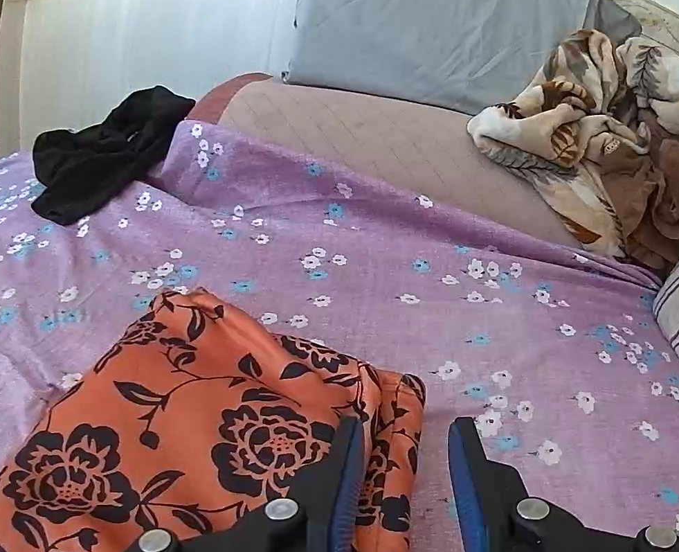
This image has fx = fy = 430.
Q: Given the surface at (142, 353) and the surface at (329, 208), return the one closer to the camera.
A: Between the surface at (142, 353) and the surface at (329, 208), the one more in the foreground is the surface at (142, 353).
Q: Given the surface at (635, 269) and the surface at (330, 538), return the one closer to the camera.
A: Between the surface at (635, 269) and the surface at (330, 538), the one more in the foreground is the surface at (330, 538).
Q: How far is the surface at (329, 208) to the surface at (635, 269) in inches?
A: Going straight from the surface at (329, 208) to the surface at (635, 269) covers 19.5 inches.
Q: Is the surface at (155, 218) less than 50 inches from the camera? Answer yes or no.
A: yes
Q: Taking depth into account, what's the distance between the surface at (502, 52) and the surface at (155, 218) in inches?
A: A string stretched from the surface at (502, 52) to the surface at (155, 218) would measure 25.1 inches.
Q: Is the surface at (502, 52) less than 37 inches from the camera? Answer yes or no.
A: yes
Q: From where this photo was taken, how far away is the surface at (64, 163) in inches?
A: The camera's distance to the surface at (64, 163) comes out to 23.2 inches.
Q: How far does the surface at (142, 353) sit from the surface at (64, 163) in inches?
A: Between the surface at (64, 163) and the surface at (142, 353), the distance is 20.6 inches.
